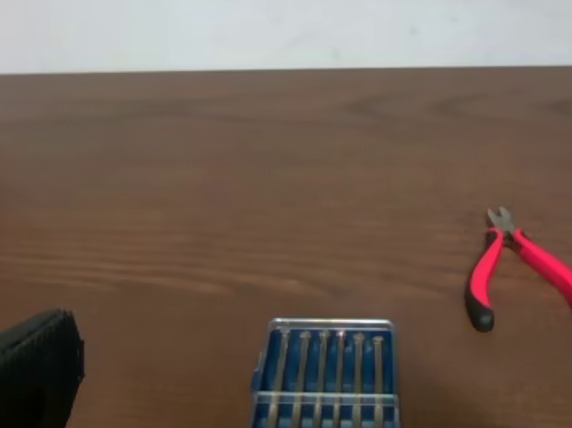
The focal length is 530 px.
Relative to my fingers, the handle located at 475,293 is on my right.
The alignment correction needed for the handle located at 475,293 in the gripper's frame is 8 centimeters to the right and 13 centimeters down.
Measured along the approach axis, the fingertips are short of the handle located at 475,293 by 17 centimeters.
